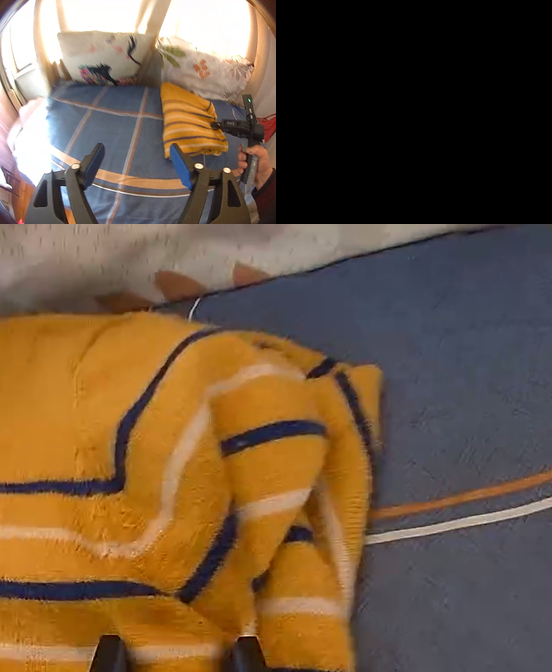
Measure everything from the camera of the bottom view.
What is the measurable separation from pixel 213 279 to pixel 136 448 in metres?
0.149

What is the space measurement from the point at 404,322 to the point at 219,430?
11.2cm

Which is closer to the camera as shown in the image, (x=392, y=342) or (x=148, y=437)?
(x=148, y=437)

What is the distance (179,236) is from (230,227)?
26mm

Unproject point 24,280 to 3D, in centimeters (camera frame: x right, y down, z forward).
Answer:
(-14.1, -10.5, 23.8)

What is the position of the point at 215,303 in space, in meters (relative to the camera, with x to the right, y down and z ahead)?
(-0.030, -0.079, 0.246)

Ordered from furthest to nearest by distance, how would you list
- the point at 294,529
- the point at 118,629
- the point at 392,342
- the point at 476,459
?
1. the point at 392,342
2. the point at 476,459
3. the point at 294,529
4. the point at 118,629

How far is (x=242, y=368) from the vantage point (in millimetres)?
143

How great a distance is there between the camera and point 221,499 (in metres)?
0.121

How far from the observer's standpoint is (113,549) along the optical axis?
0.390 feet

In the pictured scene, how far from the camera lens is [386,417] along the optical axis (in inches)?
6.97

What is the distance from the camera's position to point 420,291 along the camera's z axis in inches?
8.11

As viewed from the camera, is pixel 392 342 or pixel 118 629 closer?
pixel 118 629

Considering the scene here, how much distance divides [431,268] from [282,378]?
0.121 m

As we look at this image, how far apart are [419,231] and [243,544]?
19.5 cm

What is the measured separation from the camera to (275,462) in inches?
5.13

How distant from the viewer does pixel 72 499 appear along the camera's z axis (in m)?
0.132

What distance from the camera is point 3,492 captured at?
141 mm

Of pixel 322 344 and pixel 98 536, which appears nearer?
pixel 98 536

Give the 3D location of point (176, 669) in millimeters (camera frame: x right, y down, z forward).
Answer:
(-22, 51, 99)

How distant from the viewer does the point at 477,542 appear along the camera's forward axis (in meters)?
0.141

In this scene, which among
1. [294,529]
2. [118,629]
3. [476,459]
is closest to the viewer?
[118,629]

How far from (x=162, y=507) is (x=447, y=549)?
90mm
